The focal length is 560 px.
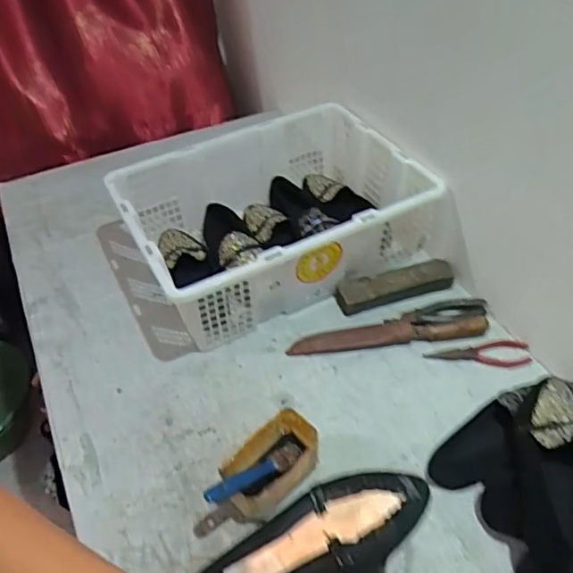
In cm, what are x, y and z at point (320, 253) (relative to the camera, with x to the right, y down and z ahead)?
(5.1, -5.0, 83.8)

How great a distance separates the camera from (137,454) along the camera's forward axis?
75.1cm

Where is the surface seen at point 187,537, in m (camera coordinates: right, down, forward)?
(-0.120, 0.307, 0.683)

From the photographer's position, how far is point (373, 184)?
1059 mm

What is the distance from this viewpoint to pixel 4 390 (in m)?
1.61

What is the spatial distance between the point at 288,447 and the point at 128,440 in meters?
0.22

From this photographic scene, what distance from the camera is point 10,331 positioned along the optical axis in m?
1.65

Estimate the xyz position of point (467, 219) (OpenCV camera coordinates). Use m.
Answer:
(0.281, -0.105, 0.871)

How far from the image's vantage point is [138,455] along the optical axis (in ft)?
2.46

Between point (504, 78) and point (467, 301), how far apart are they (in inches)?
13.44

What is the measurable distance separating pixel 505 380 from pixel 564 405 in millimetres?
107

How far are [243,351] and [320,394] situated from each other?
142 mm

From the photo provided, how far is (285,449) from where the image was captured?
720 millimetres

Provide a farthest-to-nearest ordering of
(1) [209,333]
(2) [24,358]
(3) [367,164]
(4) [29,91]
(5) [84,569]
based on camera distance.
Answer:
(2) [24,358], (4) [29,91], (3) [367,164], (1) [209,333], (5) [84,569]

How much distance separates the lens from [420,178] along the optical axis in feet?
3.07

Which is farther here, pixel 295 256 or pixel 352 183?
pixel 352 183

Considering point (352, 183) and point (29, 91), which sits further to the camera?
point (29, 91)

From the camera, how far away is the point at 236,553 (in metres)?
0.50

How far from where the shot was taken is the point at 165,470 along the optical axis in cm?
73.6

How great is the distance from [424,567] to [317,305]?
0.42m

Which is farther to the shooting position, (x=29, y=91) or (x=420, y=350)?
(x=29, y=91)

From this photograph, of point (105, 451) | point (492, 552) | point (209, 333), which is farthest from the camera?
point (209, 333)

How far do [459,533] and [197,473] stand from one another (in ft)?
1.11
